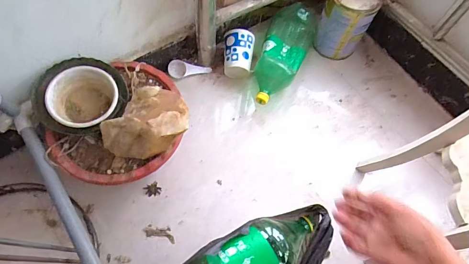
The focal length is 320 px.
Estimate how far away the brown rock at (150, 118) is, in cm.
57.8
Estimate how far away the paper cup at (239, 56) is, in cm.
84.9
